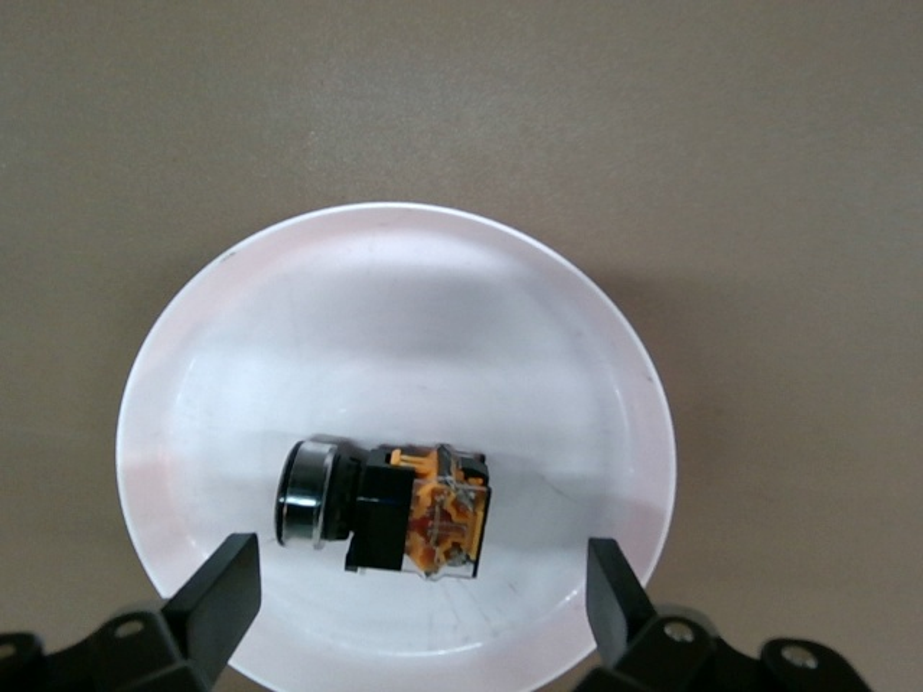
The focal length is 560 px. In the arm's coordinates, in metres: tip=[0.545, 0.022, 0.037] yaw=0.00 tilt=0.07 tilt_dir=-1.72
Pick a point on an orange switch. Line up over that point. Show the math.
Orange switch: at (382, 509)
Going straight down, the gripper lands at: (430, 529)
Error right in the picture ≈ -0.015 m
Error up in the picture ≈ 0.008 m
Picture right, in the arm's axes = (cos(yaw), sin(yaw)) = (cos(0.00), sin(0.00)) = (1.000, 0.000)
Picture up, in the arm's axes = (-sin(yaw), cos(yaw)) = (0.000, 1.000)
Move = error right × picture right + error up × picture up = -0.015 × (1.000, 0.000) + 0.008 × (0.000, 1.000) = (-0.015, 0.008) m
New position = tip + move = (0.545, 0.022) + (-0.015, 0.008) = (0.530, 0.030) m
Distance to move = √((-0.015)² + 0.008²) = 0.017 m
Lined up before moving (within 0.02 m)? 0.017 < 0.02, so yes
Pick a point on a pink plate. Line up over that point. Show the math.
Pink plate: at (388, 287)
Going straight down, the gripper lands at: (430, 529)
Error right in the picture ≈ -0.014 m
Error up in the picture ≈ 0.075 m
Picture right, in the arm's axes = (cos(yaw), sin(yaw)) = (cos(0.00), sin(0.00)) = (1.000, 0.000)
Picture up, in the arm's axes = (-sin(yaw), cos(yaw)) = (0.000, 1.000)
Move = error right × picture right + error up × picture up = -0.014 × (1.000, 0.000) + 0.075 × (0.000, 1.000) = (-0.014, 0.075) m
New position = tip + move = (0.545, 0.022) + (-0.014, 0.075) = (0.531, 0.097) m
Distance to move = √((-0.014)² + 0.075²) = 0.076 m
Lined up before moving (within 0.02 m)? 0.076 ≥ 0.02, so no
